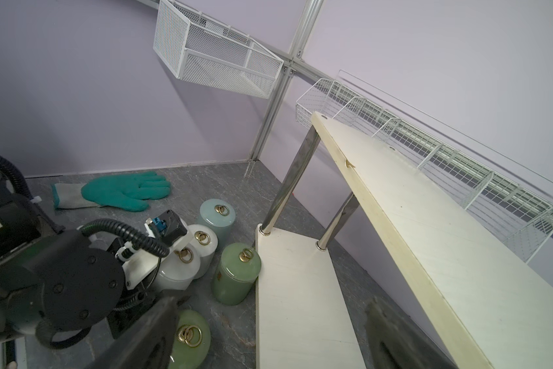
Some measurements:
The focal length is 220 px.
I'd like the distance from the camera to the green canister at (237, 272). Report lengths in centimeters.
About 39.2 centimeters.
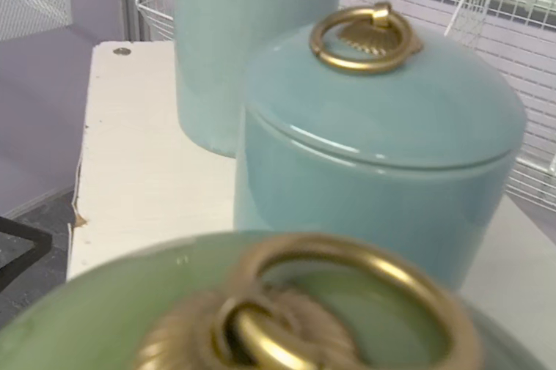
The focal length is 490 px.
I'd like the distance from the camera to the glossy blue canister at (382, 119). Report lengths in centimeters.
About 10.8 centimeters.
